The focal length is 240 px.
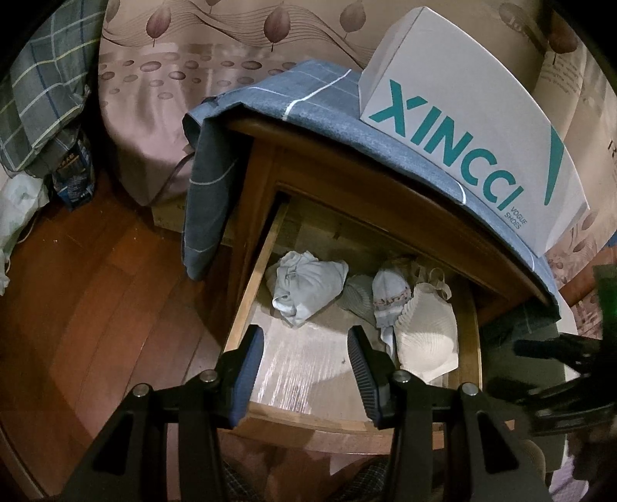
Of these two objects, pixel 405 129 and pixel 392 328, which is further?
pixel 392 328

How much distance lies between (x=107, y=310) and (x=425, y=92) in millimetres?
652

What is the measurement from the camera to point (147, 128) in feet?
1.226

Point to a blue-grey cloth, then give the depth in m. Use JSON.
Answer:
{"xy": [316, 104], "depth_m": 0.133}

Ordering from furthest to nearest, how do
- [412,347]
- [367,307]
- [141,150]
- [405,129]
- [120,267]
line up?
1. [120,267]
2. [141,150]
3. [367,307]
4. [412,347]
5. [405,129]

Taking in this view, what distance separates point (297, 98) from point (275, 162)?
6.6cm

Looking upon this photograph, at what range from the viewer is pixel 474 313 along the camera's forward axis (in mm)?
319

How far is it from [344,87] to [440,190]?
196 mm

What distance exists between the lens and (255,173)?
199mm

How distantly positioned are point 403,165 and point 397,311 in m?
0.206

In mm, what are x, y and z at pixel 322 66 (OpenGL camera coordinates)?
(29, 313, -275)

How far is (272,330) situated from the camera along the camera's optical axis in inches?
10.78

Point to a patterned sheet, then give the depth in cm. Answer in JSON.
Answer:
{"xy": [154, 97], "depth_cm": 34.1}

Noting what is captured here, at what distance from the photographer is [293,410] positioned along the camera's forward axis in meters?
0.232

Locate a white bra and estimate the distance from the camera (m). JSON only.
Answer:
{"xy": [424, 344], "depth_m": 0.265}

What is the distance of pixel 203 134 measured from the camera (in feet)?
0.428

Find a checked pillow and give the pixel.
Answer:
[42, 85]

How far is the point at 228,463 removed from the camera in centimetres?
33.5

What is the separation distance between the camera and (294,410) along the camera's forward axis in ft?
0.763

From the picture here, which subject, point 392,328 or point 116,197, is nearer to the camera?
point 392,328

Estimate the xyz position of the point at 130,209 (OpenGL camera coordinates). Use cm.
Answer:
(-52.1, 16.7, -55.3)

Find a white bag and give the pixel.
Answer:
(15, 216)

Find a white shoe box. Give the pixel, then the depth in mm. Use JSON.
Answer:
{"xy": [462, 116], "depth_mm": 121}
